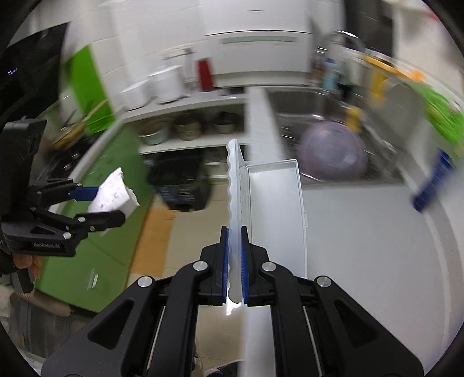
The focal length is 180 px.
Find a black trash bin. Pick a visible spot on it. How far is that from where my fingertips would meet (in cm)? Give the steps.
Where the fingertips would meet: pixel (233, 236), depth ~ 12.9 cm
Black trash bin: pixel (179, 177), depth ~ 116.6 cm
Forward = object depth - fingertip depth = 116.6 - 12.9 = 103.7 cm
Right of the fingertips ~ -35.2 cm
Down from the fingertips ~ -10.7 cm
Total distance = sqrt(forward**2 + right**2 + down**2) = sqrt(103.7**2 + (-35.2)**2 + (-10.7)**2) = 110.0 cm
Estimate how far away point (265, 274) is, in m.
0.073
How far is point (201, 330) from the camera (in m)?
0.805
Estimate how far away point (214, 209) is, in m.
1.418
